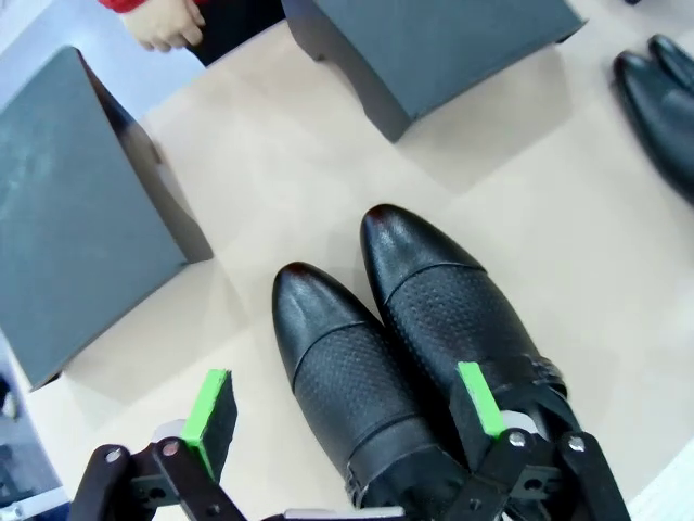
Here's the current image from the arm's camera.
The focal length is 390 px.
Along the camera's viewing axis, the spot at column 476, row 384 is 12 cm out.
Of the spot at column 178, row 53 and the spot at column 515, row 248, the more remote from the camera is the spot at column 178, row 53.
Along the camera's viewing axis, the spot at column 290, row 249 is 32 cm out.
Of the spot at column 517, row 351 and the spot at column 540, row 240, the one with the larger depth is the spot at column 540, row 240.
